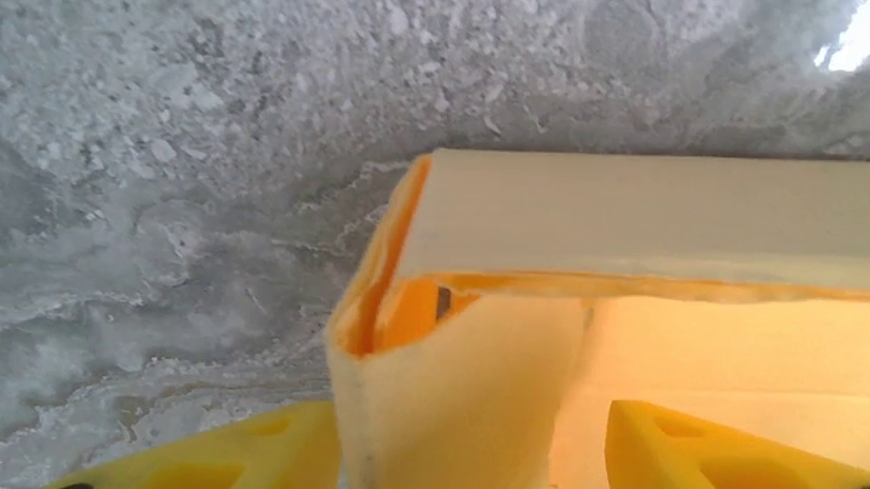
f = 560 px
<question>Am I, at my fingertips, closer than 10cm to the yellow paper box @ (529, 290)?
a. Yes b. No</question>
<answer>a. Yes</answer>
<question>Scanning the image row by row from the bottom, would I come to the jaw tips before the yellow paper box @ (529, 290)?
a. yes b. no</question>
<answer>a. yes</answer>
